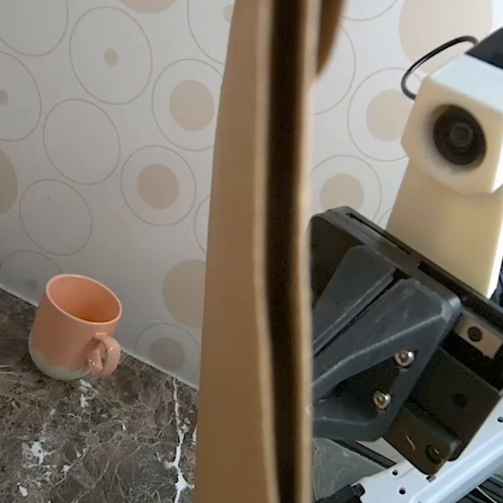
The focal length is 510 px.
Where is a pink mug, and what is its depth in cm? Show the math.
Location: (81, 326)
Endpoints: (74, 379), (76, 275)
Size in pixels = √((76 − 74)² + (379 − 275)²) = 104 px
Real size ≈ 11.9 cm
Distance = focal length × real size ÷ size in pixels = 510 × 11.9 ÷ 104 = 58.4 cm
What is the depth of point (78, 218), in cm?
71.7
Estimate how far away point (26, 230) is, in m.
0.730
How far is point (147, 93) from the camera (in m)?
0.645
